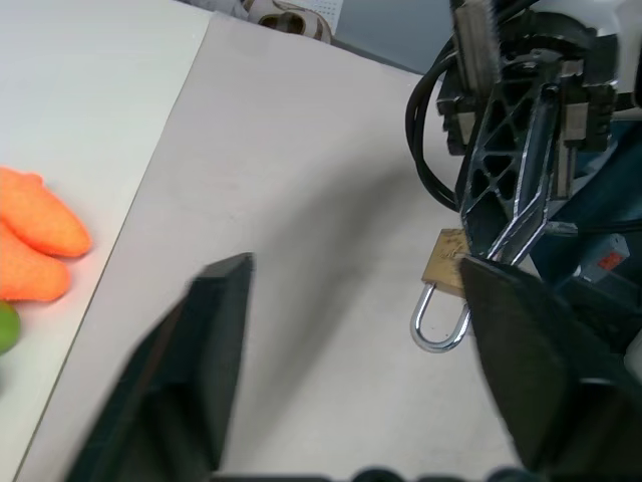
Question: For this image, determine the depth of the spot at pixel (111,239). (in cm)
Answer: approximately 25.4 cm

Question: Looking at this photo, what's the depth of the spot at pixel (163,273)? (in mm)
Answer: approximately 251 mm

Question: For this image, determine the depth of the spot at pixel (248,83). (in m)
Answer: approximately 0.425 m

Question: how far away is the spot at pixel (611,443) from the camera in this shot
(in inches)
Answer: approximately 2.5 in

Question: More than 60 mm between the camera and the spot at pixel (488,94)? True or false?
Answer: true

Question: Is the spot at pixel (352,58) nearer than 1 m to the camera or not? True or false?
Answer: true

